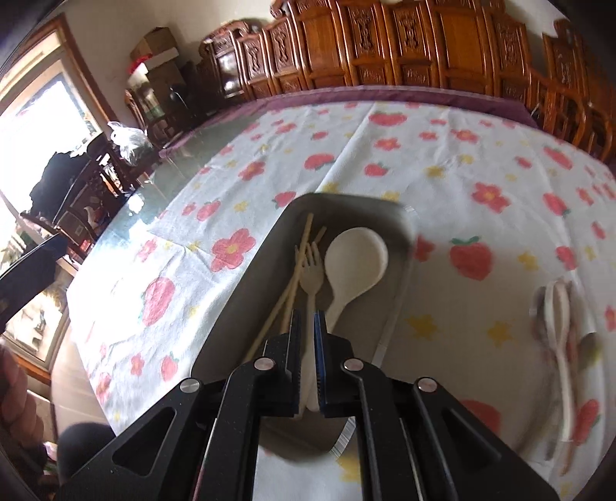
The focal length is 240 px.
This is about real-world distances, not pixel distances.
What is the distance between the spot at (x=384, y=109) and the spot at (x=370, y=338), measured point to point? No need to be exact. Tell me briefly. -> Somewhere around 19in.
Please compute the straight-line distance between the spot at (x=260, y=385) and the spot at (x=355, y=333). No need to be exact. Tell me briefly. -> Estimated: 5in.
Which one is more distant from the lens: the spot at (x=273, y=315) or the spot at (x=260, y=385)? Tell me briefly. -> the spot at (x=273, y=315)
Please tell me the depth of the spot at (x=112, y=206) as seen from the camera. No need to be exact. Answer in a sentence. -> It's about 35in away.
I need to know: is the spot at (x=293, y=165) over 10in from the camera? Write 1 for yes and 0 for no. -> 1
